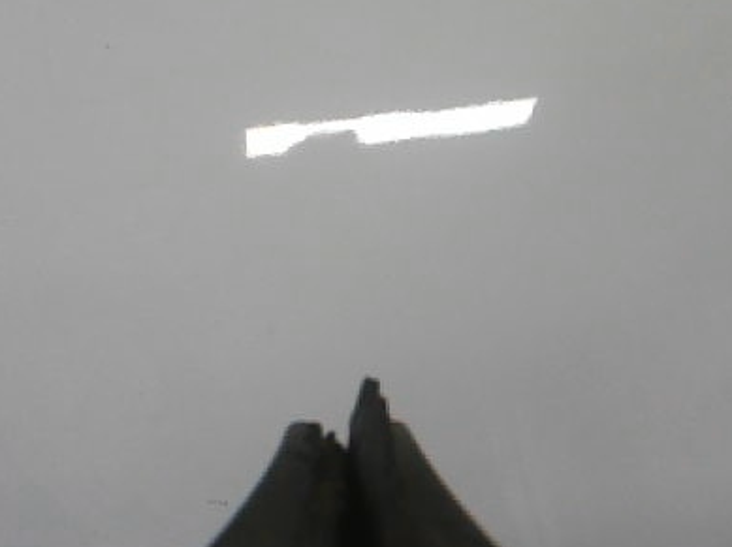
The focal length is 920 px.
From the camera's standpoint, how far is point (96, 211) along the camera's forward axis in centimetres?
35.6

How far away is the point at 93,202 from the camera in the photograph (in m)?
0.355

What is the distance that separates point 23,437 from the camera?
0.354m

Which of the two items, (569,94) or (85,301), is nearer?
(85,301)

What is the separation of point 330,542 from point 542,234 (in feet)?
0.980

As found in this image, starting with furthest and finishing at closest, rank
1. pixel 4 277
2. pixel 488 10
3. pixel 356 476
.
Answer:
pixel 488 10, pixel 4 277, pixel 356 476

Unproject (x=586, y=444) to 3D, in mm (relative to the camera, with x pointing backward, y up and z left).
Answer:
(-396, -73, -94)

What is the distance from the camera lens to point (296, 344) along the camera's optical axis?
37.2 cm

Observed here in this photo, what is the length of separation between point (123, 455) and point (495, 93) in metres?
0.209

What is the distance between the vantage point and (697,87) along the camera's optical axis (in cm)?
39.5

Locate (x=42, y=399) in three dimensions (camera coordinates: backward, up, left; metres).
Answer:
(-0.355, -0.049, 0.125)

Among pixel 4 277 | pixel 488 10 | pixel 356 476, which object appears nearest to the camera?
pixel 356 476

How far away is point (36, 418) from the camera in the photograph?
35.5 centimetres

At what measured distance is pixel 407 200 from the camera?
0.377 metres

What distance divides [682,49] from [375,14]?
0.432 feet

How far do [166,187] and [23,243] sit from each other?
0.190 ft

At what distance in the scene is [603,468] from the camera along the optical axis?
397mm

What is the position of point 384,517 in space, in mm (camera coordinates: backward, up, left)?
(-96, -25, -2)

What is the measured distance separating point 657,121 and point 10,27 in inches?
10.32

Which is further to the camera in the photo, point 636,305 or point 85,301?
point 636,305

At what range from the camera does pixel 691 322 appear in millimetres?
400

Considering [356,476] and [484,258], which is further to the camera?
[484,258]

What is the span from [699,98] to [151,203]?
0.233 m
